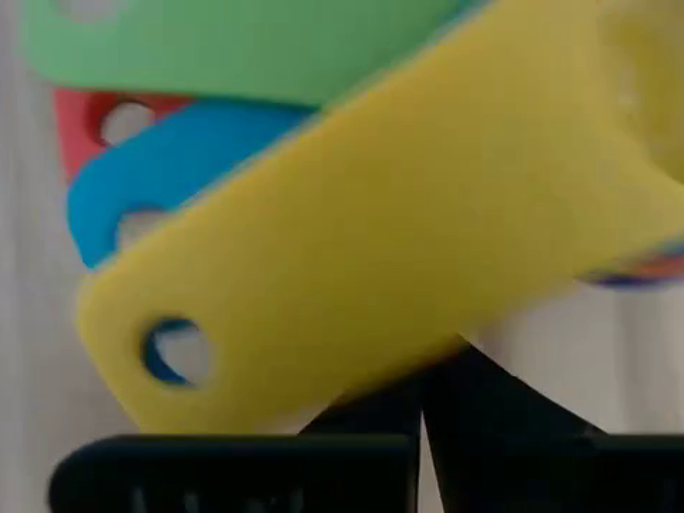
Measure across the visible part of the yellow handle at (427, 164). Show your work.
Physical size ≈ 3.8 cm
Endpoints: (388, 76), (495, 315)
Size in pixels = √((495 − 388)² + (315 − 76)²) = 262 px
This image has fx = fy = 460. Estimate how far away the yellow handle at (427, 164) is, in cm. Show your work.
Depth = focal length × physical size / size in pixels = 460 × 3.8 / 262 = 6.7 cm
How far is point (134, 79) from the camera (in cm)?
6.8
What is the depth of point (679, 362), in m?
0.152
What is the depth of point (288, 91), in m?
0.068
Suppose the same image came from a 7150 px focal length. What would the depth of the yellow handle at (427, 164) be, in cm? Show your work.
Depth = focal length × physical size / size in pixels = 7150 × 3.8 / 262 = 103.7 cm
